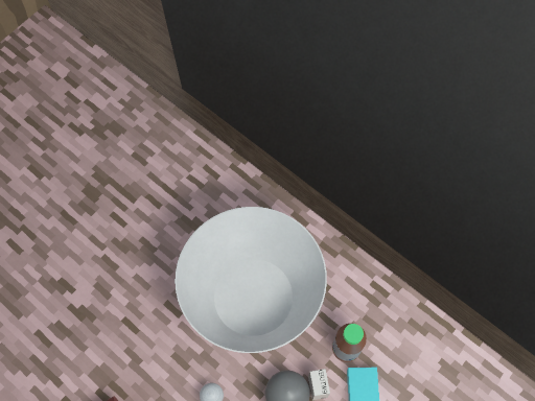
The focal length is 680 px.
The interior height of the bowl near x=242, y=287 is 4.9 inches.
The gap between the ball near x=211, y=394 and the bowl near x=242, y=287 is 3.0 inches.
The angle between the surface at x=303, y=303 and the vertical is 23 deg.
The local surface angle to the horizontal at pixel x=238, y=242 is 66 deg.
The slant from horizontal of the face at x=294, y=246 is 68 deg.
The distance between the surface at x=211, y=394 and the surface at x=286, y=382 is 5.0 inches.
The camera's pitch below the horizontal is 67 deg.
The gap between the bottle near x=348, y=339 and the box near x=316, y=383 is 1.4 inches.
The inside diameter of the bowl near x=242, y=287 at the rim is 9.4 inches.
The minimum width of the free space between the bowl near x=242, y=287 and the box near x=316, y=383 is 2.6 inches.
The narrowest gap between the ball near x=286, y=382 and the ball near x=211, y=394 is 2.7 inches.
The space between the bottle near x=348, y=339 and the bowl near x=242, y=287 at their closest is 1.9 inches.
